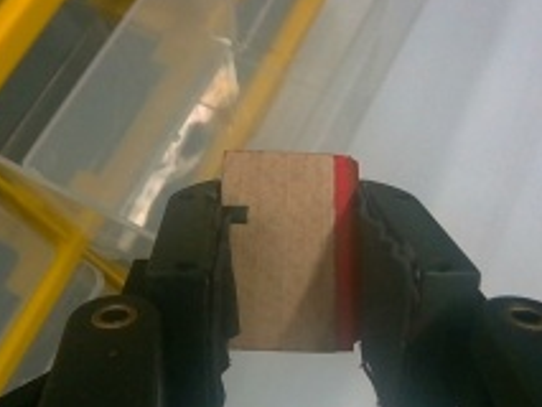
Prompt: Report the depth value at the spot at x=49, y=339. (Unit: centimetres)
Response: The spot at x=49, y=339 sits about 22.7 cm away.

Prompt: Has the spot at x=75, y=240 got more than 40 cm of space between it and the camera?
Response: no

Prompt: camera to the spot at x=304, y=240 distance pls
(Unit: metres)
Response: Looks like 0.089 m.

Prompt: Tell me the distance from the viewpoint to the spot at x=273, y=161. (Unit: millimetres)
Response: It's about 89 mm away.

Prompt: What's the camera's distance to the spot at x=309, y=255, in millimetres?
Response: 89 mm.

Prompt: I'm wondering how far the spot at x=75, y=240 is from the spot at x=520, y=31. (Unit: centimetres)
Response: The distance is about 33.6 cm.

